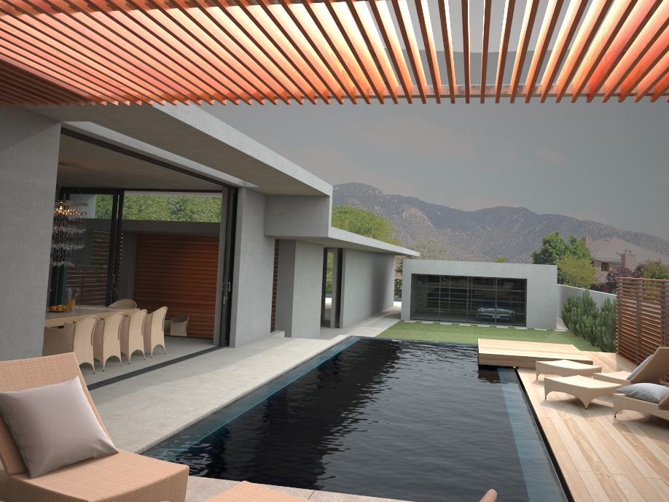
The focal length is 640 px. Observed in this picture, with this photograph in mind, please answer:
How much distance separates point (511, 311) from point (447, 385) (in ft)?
64.9

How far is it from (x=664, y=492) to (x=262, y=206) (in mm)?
10416

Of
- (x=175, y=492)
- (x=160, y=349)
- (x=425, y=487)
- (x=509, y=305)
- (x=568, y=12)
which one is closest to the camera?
(x=568, y=12)

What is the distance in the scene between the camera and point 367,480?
5.55 metres

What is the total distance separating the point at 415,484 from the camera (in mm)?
5507

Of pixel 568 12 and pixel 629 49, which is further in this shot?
pixel 629 49

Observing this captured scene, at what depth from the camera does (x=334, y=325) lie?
24.3 m

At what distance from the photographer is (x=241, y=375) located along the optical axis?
10.1m

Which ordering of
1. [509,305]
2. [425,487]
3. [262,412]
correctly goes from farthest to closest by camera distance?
[509,305], [262,412], [425,487]

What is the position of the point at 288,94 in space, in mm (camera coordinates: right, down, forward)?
(-368, -1260, 5124)

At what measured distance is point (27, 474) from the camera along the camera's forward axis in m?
3.63

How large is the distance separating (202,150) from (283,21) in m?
5.67

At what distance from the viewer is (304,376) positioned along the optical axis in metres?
10.3

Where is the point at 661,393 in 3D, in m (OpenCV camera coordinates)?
(3.96, 1.72, 7.89)

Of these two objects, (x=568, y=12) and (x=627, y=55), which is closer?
(x=568, y=12)

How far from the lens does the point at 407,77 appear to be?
4.59 metres

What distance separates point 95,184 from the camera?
46.6ft

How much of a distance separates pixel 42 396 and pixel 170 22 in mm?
2311

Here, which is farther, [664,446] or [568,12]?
[664,446]

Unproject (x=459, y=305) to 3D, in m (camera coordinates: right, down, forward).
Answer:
(5.65, 2.44, 29.28)

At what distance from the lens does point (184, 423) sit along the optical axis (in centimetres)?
713

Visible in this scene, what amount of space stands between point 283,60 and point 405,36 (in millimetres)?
1044

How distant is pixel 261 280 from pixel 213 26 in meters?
11.2
